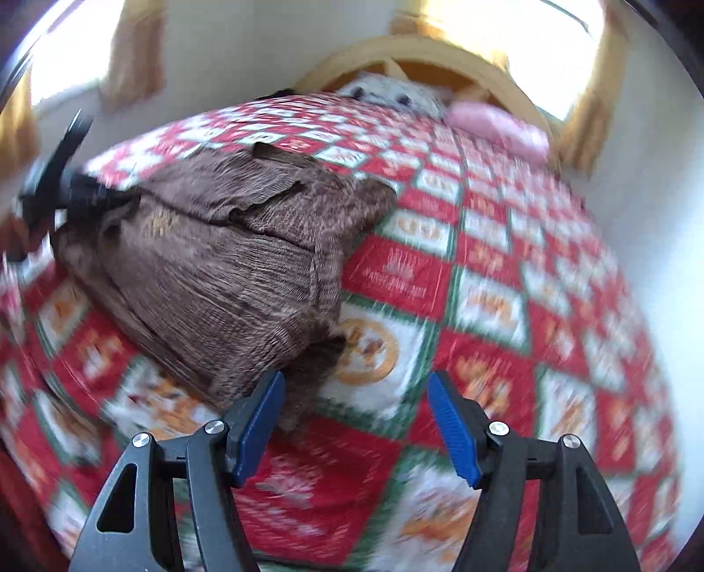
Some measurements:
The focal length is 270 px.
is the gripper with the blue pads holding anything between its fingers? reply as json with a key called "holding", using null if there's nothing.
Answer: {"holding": null}
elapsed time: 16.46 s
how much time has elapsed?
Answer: 16.46 s
Need the farther of the bedspread seen at (506, 287) and the surface at (328, 526) from the camera.
Answer: That would be the bedspread seen at (506, 287).
I need the actual distance from the bedspread seen at (506, 287) to the surface at (363, 145), not the on-screen one. Give it in cm.
Answer: Around 44.2 centimetres, point to point.
Compute the depth of the surface at (322, 478) in camera coordinates. Give it in cm.
Answer: Estimated at 12.6 centimetres.
How distant is the surface at (269, 117) from the surface at (441, 451)? Give it in cm.
Answer: About 93.4 centimetres apart.
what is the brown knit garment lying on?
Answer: it's lying on the red, white and green patterned bedspread.
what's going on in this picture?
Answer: a gripper with blue pads is over a bed where a brown knit garment is laid out, with another dark gripper-like tool at the left and curtained windows in the background.
